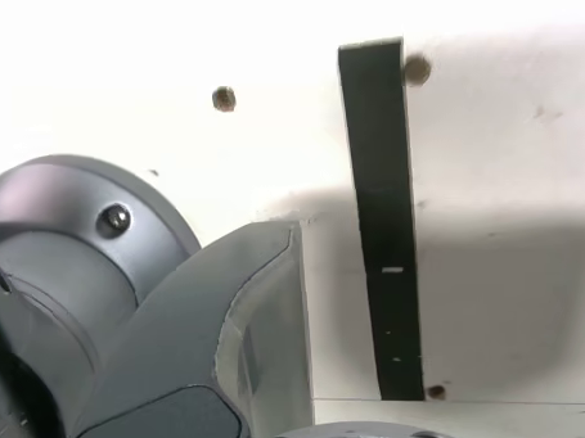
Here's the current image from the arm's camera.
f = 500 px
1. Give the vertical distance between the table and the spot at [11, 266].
4.6 cm.
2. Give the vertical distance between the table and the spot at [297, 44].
0.0 cm.
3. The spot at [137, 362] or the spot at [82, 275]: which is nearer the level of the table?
The spot at [82, 275].
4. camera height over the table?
17.0 cm.
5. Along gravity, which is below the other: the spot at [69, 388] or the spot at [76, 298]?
The spot at [76, 298].
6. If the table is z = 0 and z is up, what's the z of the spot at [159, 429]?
12.6 cm.
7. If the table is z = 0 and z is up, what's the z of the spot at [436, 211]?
0.0 cm.
